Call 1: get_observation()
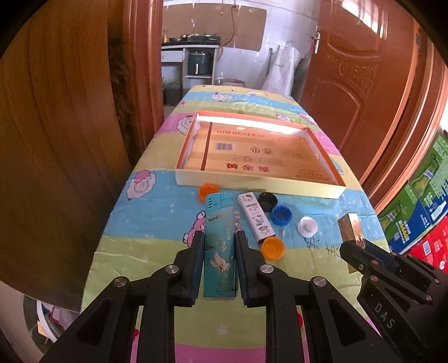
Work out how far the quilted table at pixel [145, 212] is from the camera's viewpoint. Maybe 225 mm.
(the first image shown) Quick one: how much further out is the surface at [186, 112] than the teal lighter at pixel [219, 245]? Around 349 mm, I think.
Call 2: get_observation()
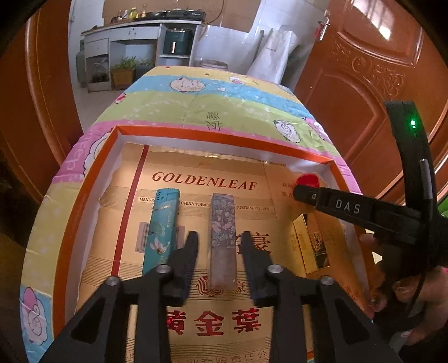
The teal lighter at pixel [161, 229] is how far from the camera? About 127 mm.
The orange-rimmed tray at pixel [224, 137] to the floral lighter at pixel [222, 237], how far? ~115 mm
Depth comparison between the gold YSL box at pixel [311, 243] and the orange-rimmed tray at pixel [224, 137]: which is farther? The orange-rimmed tray lies farther out.
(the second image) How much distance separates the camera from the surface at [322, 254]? Estimated at 135 mm.
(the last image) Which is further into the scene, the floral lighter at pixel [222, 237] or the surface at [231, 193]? My answer is the surface at [231, 193].
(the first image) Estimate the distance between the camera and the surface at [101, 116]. Depth: 193 mm.
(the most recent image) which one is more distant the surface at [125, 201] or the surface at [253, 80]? the surface at [253, 80]
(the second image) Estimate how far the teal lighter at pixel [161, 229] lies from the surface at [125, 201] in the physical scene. The distance is about 53 mm.
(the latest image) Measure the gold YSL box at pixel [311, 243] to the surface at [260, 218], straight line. It comes to 56 mm.
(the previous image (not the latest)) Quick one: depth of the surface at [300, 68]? Its depth is about 1234 mm.
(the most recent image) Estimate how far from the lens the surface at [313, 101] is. Close to 747 mm.
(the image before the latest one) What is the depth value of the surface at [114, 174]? 262 mm or so.
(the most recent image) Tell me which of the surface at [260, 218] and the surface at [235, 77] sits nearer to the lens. It looks like the surface at [260, 218] is nearer.
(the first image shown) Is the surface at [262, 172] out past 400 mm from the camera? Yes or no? No
